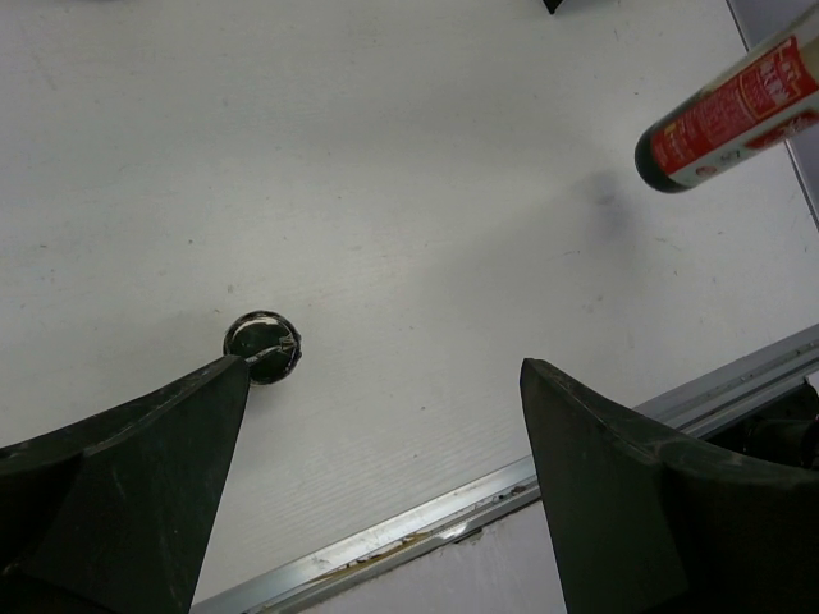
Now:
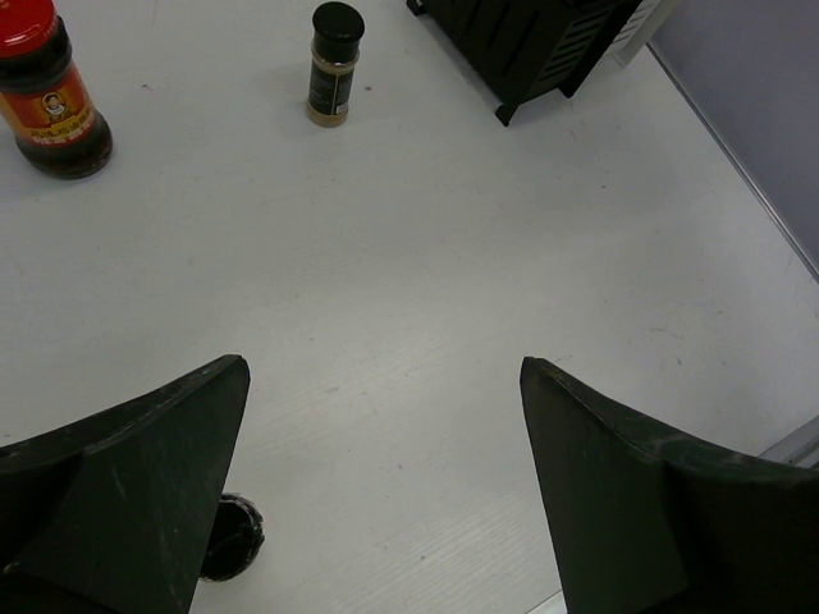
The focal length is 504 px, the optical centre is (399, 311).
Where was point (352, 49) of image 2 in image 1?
out of view
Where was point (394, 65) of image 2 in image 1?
out of view
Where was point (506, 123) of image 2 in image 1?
[552, 10]
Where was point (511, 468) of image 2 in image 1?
[510, 343]
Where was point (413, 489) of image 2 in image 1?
[421, 348]
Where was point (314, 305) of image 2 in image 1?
[344, 165]
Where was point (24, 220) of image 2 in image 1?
[54, 31]
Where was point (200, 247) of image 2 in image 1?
[236, 90]
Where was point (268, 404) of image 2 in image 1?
[294, 253]
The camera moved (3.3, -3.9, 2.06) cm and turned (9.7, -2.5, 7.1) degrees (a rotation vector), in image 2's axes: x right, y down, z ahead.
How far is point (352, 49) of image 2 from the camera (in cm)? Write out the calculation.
In image 1: out of view, so can't triangulate
Estimated depth ≈ 40.3 cm
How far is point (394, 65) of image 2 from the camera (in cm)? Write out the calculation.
In image 1: out of view, so can't triangulate
Estimated depth ≈ 52.5 cm
